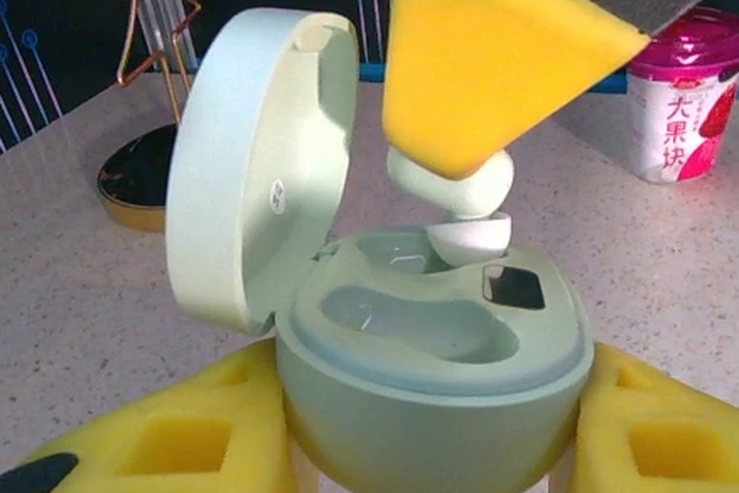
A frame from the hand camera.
Which side edge, right or left, would the pink-lidded cup leave the frame through if it took the longest horizontal path out?
Left.
Would lifting the pink-lidded cup straight up in the picture leave it on the left side of the image?
No.
